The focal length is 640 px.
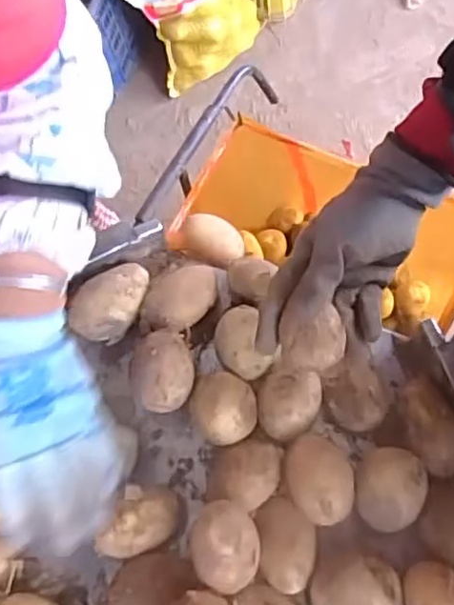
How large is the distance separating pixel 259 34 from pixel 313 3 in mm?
205

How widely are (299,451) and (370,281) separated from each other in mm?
145

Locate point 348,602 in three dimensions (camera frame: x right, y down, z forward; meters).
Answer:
(0.087, 0.204, 0.483)

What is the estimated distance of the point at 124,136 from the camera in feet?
5.160

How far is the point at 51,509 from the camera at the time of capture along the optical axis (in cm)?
46.5

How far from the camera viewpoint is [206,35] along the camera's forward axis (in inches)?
56.15

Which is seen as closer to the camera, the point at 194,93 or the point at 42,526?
the point at 42,526

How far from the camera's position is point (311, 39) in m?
1.592

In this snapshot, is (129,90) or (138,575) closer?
(138,575)

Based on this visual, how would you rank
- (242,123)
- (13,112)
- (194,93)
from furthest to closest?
(194,93)
(242,123)
(13,112)

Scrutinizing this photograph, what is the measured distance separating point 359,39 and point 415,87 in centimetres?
21.2

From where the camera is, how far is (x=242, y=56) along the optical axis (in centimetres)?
153.4

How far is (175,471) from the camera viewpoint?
570 mm

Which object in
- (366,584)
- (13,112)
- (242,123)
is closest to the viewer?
(13,112)

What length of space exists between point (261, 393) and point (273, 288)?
105 mm

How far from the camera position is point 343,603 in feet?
1.587

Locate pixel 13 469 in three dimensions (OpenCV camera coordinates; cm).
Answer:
(-13.8, 10.4, 45.5)

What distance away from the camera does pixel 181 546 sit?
0.553 metres

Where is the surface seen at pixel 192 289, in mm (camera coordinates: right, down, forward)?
(-29, -16, 570)

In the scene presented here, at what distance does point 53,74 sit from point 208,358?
0.282 metres

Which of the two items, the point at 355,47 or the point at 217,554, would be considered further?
the point at 355,47

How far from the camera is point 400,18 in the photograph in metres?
1.598

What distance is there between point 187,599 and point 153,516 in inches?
2.64
